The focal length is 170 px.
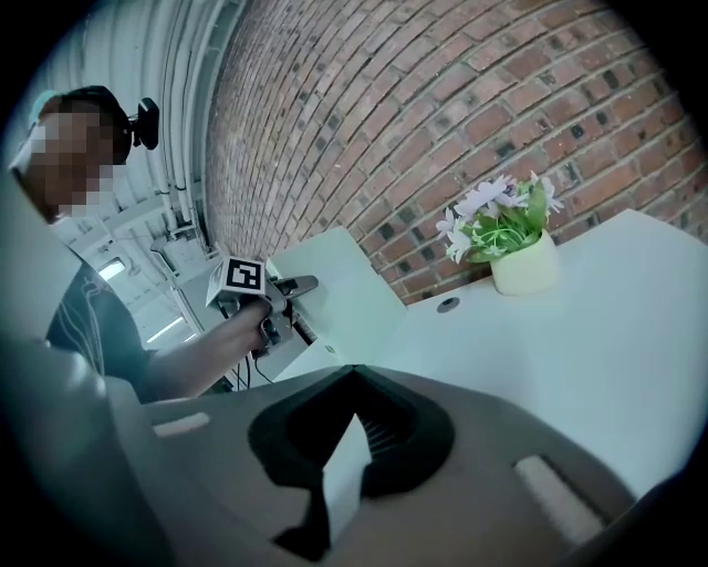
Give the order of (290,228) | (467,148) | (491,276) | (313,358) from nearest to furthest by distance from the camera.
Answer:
(467,148)
(491,276)
(313,358)
(290,228)

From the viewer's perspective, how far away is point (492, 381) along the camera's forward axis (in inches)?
5.96

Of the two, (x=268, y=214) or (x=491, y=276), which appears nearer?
(x=491, y=276)

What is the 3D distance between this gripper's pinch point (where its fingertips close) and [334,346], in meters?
0.245

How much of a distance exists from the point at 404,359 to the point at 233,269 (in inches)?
13.57

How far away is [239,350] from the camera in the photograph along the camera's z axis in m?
0.201

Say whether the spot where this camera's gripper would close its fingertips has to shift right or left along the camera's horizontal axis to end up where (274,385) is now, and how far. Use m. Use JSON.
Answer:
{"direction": "left", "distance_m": 0.034}

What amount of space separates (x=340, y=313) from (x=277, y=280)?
0.501 ft

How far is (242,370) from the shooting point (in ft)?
2.763

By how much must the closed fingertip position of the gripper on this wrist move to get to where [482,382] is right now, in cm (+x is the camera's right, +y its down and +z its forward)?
(16.9, 7.2, 5.4)

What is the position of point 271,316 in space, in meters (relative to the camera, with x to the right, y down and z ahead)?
(-0.132, 0.053, 0.252)

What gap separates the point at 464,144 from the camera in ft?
0.837

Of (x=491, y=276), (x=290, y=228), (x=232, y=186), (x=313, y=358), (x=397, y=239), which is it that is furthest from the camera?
(x=232, y=186)

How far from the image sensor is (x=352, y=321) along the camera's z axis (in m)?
0.375

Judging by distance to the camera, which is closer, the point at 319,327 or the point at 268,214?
the point at 319,327

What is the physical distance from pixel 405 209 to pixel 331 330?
35.0cm

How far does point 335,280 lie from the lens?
14.99 inches

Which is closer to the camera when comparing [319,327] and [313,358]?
[319,327]

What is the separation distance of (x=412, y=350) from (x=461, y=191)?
366mm

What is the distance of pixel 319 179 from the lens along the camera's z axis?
0.511 meters

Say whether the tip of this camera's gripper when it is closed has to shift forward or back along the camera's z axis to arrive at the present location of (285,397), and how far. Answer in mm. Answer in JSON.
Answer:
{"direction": "back", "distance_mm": 42}

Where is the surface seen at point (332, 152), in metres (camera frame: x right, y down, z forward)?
(-0.064, -0.396, 0.432)

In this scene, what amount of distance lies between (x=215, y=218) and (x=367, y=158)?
184.1cm

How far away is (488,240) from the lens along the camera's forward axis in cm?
21.2

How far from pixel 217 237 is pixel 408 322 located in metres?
2.235

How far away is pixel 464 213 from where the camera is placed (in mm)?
259

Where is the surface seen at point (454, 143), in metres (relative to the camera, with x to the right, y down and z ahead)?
(0.216, -0.299, 0.265)
